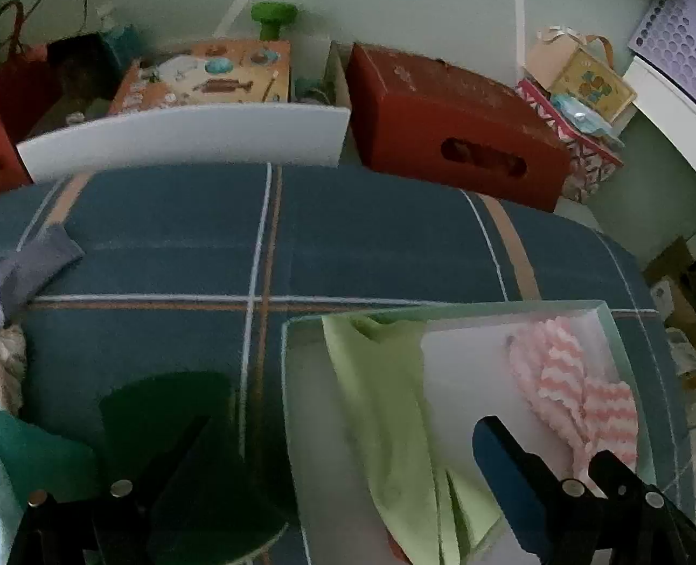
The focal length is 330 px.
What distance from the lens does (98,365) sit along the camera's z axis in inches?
6.31

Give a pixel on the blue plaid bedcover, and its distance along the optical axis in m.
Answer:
(174, 238), 0.224 m

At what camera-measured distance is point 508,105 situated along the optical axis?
449 mm

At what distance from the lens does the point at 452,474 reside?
0.477 ft

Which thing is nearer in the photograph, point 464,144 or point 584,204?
point 464,144

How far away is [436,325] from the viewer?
0.21 m

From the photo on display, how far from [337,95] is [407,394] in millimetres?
374

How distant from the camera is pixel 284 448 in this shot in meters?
0.16

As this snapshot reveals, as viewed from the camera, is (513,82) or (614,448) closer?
(614,448)

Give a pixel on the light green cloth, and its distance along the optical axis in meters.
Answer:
[395,443], 0.151 meters

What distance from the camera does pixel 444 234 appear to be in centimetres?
28.4

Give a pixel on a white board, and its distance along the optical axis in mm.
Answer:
(185, 136), 286 mm

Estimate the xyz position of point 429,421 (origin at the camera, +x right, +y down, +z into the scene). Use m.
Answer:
(0.050, 0.083, 0.183)

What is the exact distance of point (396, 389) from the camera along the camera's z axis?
0.573ft

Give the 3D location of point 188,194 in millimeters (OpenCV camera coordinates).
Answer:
(-134, -78, 252)

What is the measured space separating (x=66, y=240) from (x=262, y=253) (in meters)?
0.17

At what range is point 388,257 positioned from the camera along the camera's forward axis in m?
0.25

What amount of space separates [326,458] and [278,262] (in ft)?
0.44

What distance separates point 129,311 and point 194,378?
0.08 metres

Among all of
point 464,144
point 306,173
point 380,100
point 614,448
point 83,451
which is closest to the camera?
point 83,451
